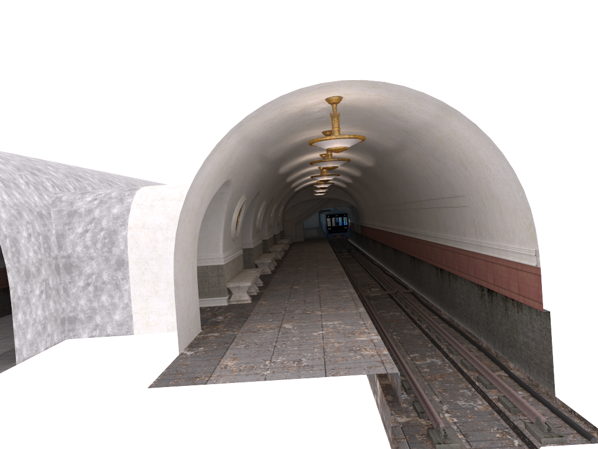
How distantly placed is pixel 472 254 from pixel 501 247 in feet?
6.18

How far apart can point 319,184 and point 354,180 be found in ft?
13.3

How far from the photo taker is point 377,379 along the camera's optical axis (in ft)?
25.2

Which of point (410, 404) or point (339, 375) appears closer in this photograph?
point (339, 375)

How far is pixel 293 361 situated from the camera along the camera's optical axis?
7.22m

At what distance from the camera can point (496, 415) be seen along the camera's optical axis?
25.1 ft

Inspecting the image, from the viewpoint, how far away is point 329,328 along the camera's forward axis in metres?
9.10

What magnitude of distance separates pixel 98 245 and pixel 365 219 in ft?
82.4

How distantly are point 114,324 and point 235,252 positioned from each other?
197 inches

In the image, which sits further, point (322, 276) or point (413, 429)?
point (322, 276)

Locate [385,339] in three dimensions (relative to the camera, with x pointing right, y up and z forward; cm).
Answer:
(196, -259, 1169)

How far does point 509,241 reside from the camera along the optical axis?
29.5ft

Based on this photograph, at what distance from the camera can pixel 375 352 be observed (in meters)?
7.34

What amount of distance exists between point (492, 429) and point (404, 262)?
13.5 metres

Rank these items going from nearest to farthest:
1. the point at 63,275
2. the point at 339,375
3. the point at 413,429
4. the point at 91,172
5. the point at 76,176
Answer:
1. the point at 339,375
2. the point at 413,429
3. the point at 63,275
4. the point at 76,176
5. the point at 91,172

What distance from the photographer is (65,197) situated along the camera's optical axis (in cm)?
1043

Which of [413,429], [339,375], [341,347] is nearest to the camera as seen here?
[339,375]

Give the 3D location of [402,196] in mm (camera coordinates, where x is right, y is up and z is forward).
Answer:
(3552, 951, 17748)

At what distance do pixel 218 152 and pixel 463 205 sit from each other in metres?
5.66

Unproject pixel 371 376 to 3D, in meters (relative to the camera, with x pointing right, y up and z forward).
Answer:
(1.20, -2.51, 8.57)

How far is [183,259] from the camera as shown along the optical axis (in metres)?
8.57

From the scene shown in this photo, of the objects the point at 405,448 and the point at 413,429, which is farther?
the point at 413,429

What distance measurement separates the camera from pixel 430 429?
687cm
